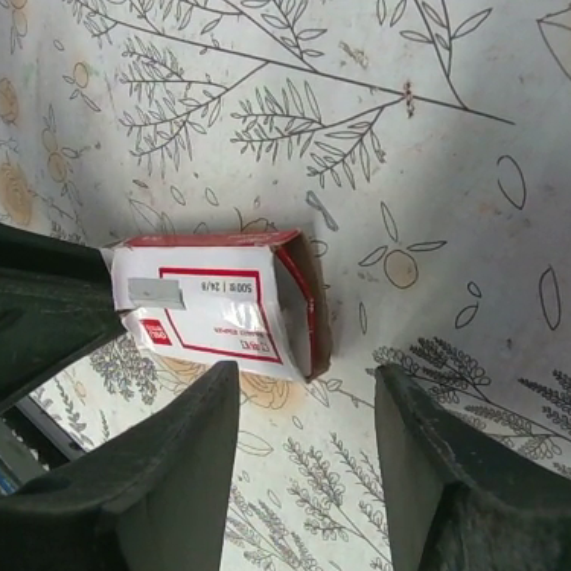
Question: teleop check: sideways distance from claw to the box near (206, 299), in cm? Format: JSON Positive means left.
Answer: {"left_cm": 2.7}

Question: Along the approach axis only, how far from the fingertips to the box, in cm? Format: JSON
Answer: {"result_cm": 2.4}

